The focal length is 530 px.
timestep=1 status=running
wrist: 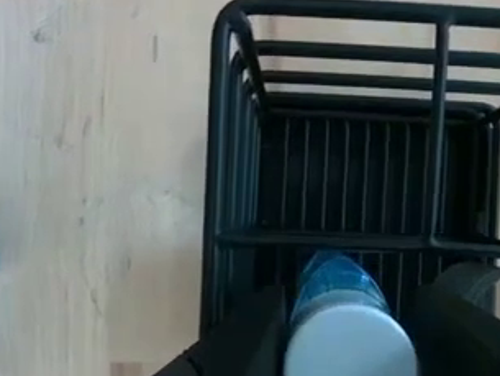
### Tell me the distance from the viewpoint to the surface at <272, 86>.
Depth: 0.189m.

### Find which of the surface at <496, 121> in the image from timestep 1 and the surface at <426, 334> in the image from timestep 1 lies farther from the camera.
The surface at <496, 121> in the image from timestep 1 lies farther out.

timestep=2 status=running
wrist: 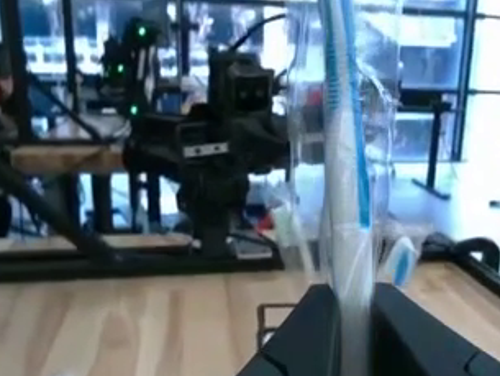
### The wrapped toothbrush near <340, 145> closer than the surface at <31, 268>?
Yep

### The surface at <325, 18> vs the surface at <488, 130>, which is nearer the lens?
Should be the surface at <325, 18>.

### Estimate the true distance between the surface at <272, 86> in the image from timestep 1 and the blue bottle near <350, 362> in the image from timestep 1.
Straight line: 0.123m.

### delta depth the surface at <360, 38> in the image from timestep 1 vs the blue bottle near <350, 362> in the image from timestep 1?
Roughly 0.106m farther from the camera.

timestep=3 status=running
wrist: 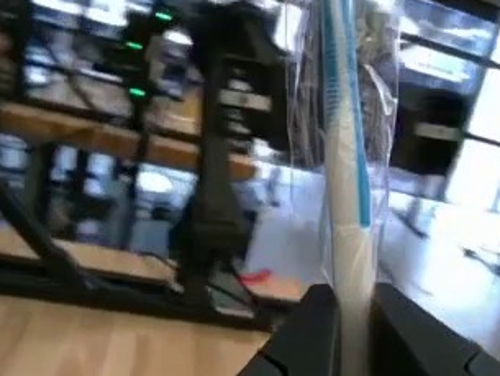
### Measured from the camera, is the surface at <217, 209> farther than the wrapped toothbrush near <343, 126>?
Yep

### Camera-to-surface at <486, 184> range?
4.872m.

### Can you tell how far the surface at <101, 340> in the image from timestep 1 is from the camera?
0.191m or so.

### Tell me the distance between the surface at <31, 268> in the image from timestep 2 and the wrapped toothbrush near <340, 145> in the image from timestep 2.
My estimate is 0.705m.

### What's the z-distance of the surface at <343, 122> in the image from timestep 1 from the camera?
Around 0.187m.

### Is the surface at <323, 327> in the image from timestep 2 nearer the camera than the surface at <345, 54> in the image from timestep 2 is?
Yep

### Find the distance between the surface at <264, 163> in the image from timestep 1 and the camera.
0.188m, roughly.

